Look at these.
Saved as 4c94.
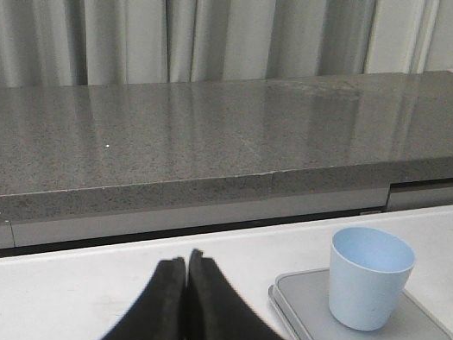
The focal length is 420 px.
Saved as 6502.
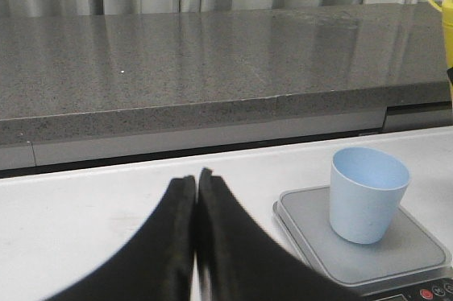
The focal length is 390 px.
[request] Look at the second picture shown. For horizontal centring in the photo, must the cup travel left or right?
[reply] left
